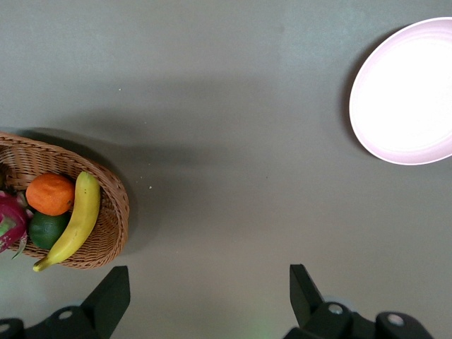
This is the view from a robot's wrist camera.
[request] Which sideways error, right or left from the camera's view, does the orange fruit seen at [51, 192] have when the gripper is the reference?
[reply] left
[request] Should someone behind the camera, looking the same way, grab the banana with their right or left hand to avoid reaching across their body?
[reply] left
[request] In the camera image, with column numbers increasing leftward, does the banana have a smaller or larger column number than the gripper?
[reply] larger
